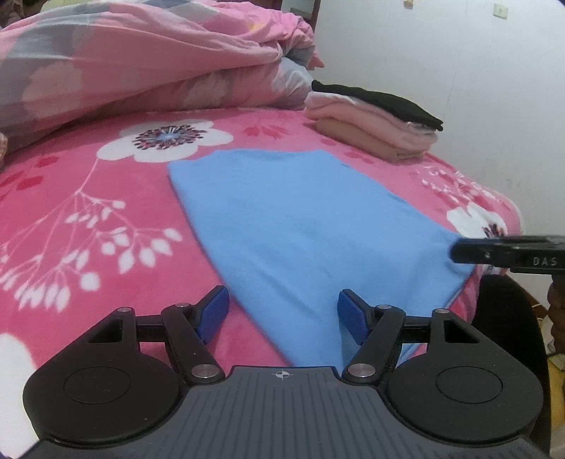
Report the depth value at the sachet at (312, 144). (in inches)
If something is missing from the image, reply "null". null
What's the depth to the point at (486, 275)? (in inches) 10.1 inches
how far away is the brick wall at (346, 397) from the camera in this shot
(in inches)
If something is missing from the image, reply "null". null
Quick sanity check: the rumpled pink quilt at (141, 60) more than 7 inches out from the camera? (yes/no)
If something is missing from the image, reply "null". yes
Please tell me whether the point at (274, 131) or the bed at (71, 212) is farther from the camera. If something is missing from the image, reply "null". the point at (274, 131)
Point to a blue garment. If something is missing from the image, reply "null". (300, 226)
